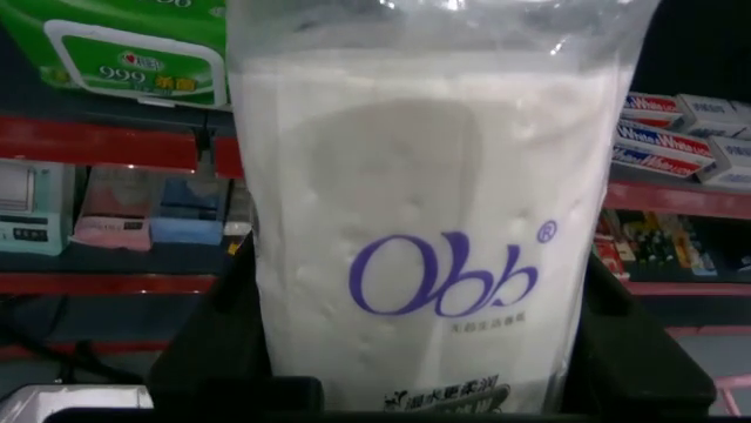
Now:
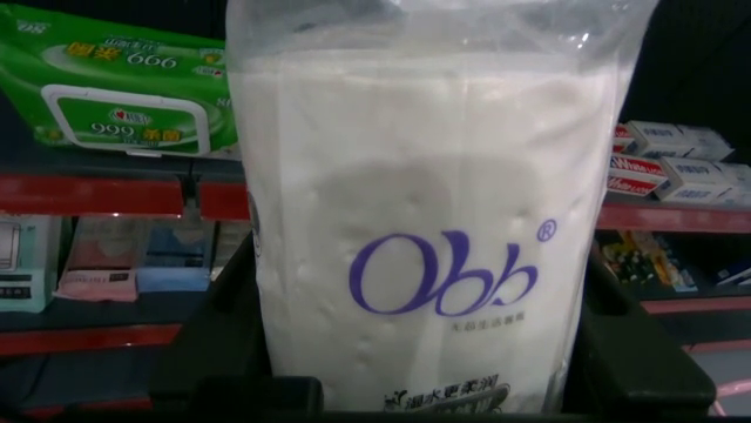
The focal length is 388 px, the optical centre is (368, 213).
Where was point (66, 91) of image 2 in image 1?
[71, 28]
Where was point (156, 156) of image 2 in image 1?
[169, 106]
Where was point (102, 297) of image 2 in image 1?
[117, 245]
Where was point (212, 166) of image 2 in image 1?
[229, 120]
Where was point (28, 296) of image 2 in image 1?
[45, 239]
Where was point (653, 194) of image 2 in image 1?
[694, 176]
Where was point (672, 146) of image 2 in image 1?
[723, 124]
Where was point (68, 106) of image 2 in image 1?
[74, 45]
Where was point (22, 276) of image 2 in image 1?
[39, 219]
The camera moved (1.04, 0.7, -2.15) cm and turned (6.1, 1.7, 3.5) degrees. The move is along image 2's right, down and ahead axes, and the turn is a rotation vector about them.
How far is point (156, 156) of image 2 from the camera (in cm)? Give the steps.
In image 1: (169, 106)
Lens distortion: small
Corrected for the turn = (169, 106) rotated by (-6.1, -1.7, -3.5) degrees = (154, 160)
Shift in y = 160 - 156 = 4 px, too small to triangulate
Estimated depth: about 35.8 cm
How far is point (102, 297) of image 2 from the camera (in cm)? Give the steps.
In image 1: (117, 245)
Lens distortion: small
Corrected for the turn = (117, 245) rotated by (-6.1, -1.7, -3.5) degrees = (100, 305)
Shift in y = 305 - 297 = 8 px, too small to triangulate
Estimated depth: about 64.5 cm
